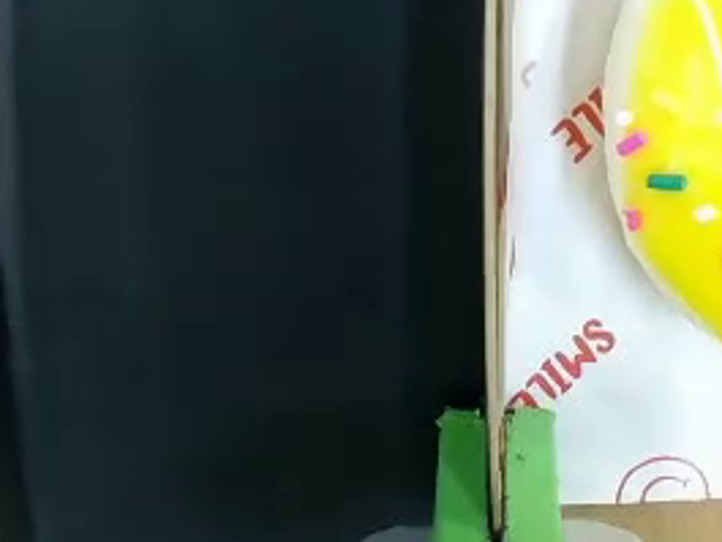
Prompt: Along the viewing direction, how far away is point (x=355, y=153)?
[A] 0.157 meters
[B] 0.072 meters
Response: A

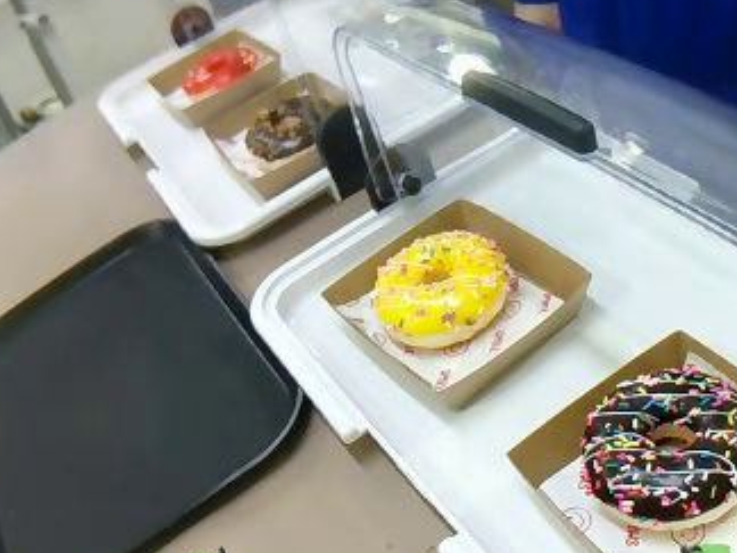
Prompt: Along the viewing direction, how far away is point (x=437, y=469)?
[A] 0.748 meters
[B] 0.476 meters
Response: B

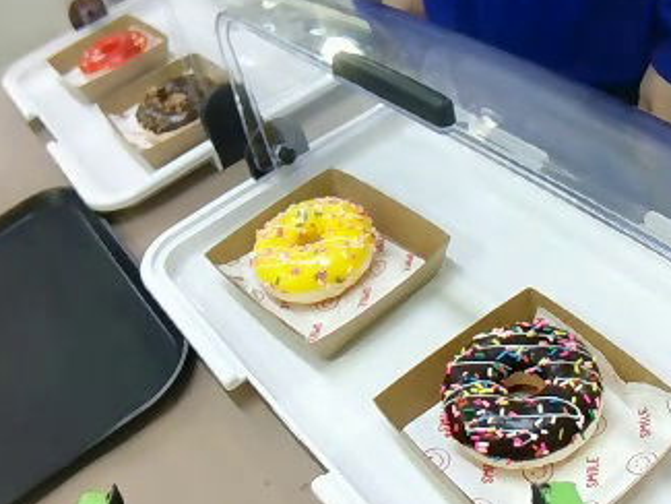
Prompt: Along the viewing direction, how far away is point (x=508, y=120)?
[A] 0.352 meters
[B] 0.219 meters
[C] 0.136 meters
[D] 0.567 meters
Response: A

